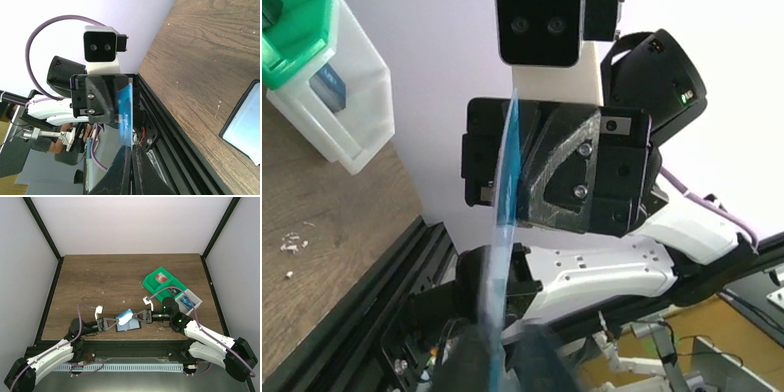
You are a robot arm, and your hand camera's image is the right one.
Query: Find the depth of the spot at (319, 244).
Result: Around 14.9 in
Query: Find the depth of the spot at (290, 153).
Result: Around 15.4 in
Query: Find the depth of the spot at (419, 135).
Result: Around 29.6 in
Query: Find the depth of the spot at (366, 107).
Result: Around 19.7 in
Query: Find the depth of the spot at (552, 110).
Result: Around 8.3 in
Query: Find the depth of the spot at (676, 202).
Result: Around 16.0 in
